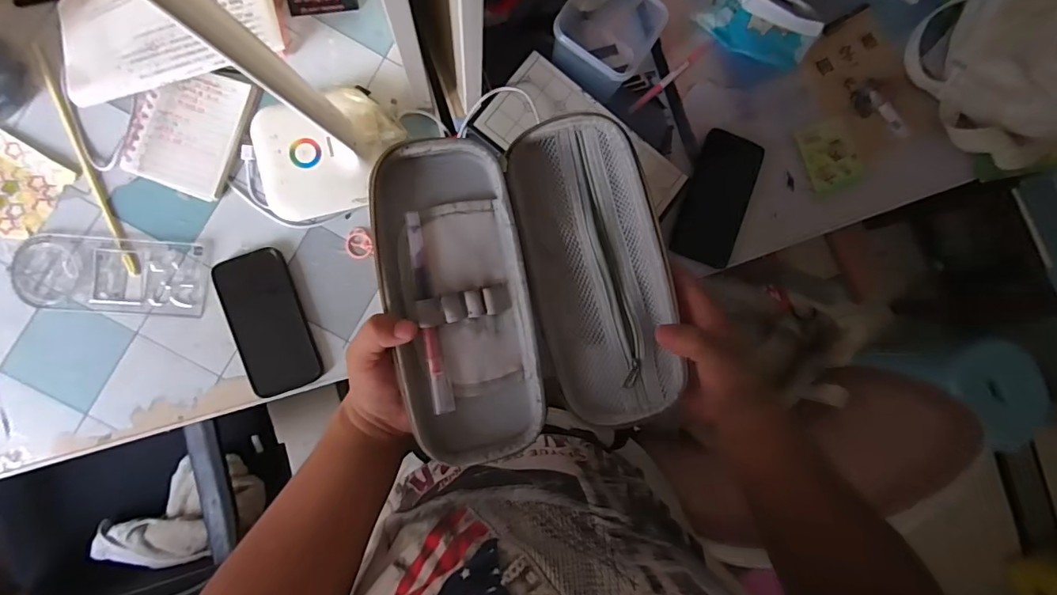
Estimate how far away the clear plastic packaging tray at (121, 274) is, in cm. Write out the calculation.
Edge pixels: (9, 268), (208, 281)
Real span across the view ≈ 22.2 cm
Apparent span = √((208 - 9)² + (281 - 268)²) = 199 px
Focal length ≈ 480 px
Distance = focal length × real span / apparent span = 480 × 22.2 / 199 = 53.5 cm
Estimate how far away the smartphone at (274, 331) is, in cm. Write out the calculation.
Edge pixels: (242, 254), (292, 390)
Real span across the view ≈ 16.5 cm
Apparent span = √((292 - 242)² + (390 - 254)²) = 145 px
Distance = focal length × real span / apparent span = 480 × 16.5 / 145 = 54.6 cm
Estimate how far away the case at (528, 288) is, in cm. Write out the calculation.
Edge pixels: (422, 138), (493, 463)
Real span across the view ≈ 24.3 cm
Apparent span = √((493 - 422)² + (463 - 138)²) = 333 px
Distance = focal length × real span / apparent span = 480 × 24.3 / 333 = 35.0 cm
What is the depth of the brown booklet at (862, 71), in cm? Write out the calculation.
Edge pixels: (831, 28), (897, 145)
Real span across the view ≈ 18.3 cm
Apparent span = √((897 - 831)² + (145 - 28)²) = 134 px
Distance = focal length × real span / apparent span = 480 × 18.3 / 134 = 65.6 cm
